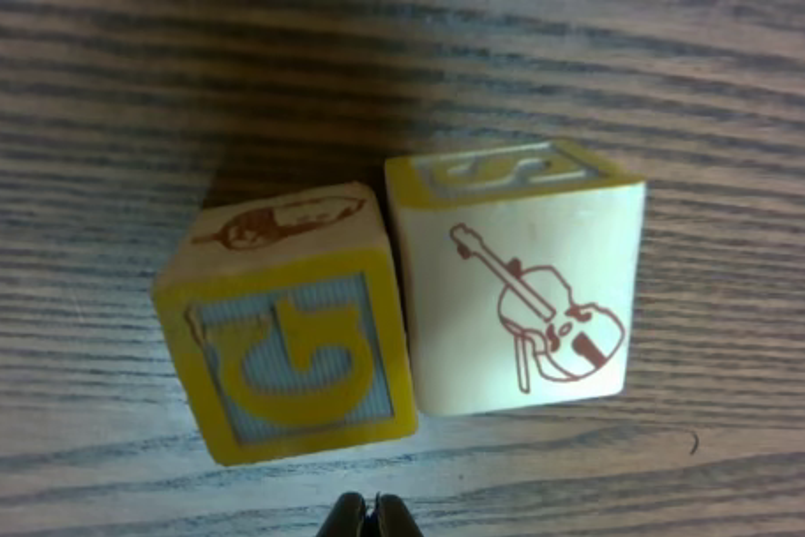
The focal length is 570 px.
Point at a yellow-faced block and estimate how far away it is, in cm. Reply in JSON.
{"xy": [276, 299], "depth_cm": 7.0}
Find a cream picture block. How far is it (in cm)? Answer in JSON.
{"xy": [516, 218], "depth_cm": 6.8}
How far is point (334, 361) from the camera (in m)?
0.074
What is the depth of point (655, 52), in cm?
8.8
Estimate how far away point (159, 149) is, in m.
0.090
